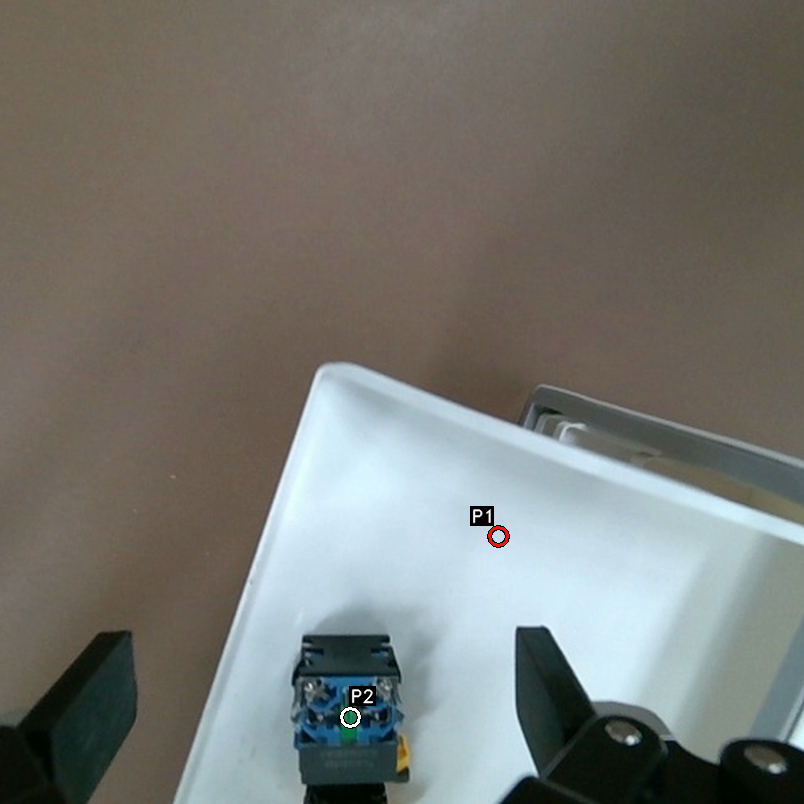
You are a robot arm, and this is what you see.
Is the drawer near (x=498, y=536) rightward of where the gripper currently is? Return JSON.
{"result": true}
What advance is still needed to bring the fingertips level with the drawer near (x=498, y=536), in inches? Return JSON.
{"result_in": 2.8}
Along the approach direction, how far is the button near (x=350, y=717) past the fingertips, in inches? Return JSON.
{"result_in": 1.7}
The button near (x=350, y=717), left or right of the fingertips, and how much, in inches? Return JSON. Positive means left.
{"left_in": -0.2}
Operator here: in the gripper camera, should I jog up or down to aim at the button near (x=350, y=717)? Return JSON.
{"result": "down"}
